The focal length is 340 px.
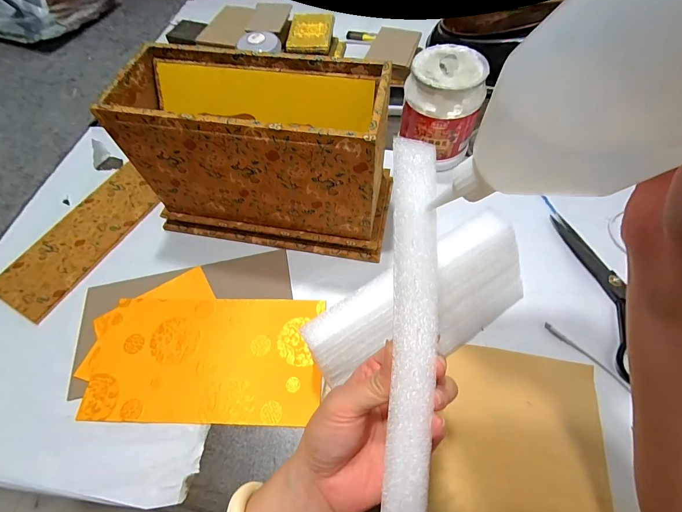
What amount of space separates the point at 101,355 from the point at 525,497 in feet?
1.655

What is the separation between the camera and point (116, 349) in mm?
418

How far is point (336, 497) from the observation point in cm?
21.5

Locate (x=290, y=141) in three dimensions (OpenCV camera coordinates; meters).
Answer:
(-0.049, -0.111, 0.329)

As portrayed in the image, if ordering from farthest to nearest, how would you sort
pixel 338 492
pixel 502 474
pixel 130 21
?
1. pixel 130 21
2. pixel 502 474
3. pixel 338 492

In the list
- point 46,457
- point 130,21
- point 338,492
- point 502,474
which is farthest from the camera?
point 130,21

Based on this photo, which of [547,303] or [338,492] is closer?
[338,492]

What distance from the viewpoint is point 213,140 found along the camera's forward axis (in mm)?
347

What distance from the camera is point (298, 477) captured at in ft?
0.744

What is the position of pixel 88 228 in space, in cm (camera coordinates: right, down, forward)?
(-38.3, -4.1, 51.2)

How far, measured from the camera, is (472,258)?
371 mm

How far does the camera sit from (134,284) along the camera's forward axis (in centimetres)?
46.6

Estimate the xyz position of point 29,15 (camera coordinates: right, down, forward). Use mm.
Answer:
(-759, -585, 830)

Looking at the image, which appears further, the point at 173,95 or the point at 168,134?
the point at 173,95

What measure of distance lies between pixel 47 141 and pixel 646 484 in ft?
2.980

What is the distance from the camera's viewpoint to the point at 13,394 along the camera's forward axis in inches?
16.66

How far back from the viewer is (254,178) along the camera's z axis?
387 millimetres

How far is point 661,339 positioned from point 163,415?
0.451 meters

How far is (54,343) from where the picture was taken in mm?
451

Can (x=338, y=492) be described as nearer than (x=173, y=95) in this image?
Yes

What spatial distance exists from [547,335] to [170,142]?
19.15 inches

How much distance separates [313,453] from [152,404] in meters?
0.269

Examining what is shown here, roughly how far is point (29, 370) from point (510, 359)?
60.2cm
